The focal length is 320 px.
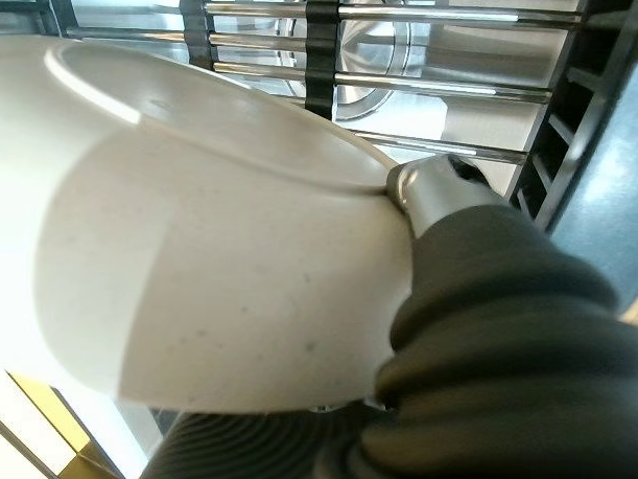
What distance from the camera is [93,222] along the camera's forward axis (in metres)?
0.063

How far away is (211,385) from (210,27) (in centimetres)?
23.7

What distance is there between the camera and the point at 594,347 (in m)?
0.044

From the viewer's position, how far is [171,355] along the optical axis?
63 mm

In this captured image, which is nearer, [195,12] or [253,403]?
[253,403]

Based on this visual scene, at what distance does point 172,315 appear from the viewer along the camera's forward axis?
0.064m

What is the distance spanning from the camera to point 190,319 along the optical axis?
6.4 centimetres

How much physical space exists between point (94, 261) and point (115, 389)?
2.5 cm

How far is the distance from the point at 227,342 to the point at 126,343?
1.9 centimetres

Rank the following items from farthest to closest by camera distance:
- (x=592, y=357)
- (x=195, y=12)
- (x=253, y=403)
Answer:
(x=195, y=12)
(x=253, y=403)
(x=592, y=357)

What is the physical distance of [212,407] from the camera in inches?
2.50

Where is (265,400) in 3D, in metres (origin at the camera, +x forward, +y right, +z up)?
(0.065, -0.011, -0.033)

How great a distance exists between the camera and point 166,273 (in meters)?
0.065

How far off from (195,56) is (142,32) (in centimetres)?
4.1

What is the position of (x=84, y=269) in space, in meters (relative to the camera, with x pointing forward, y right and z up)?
(0.062, -0.045, -0.006)

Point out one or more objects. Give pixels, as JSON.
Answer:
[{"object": "rack", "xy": [427, 49]}, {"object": "white plate", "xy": [198, 249]}]

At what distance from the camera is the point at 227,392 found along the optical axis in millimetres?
64
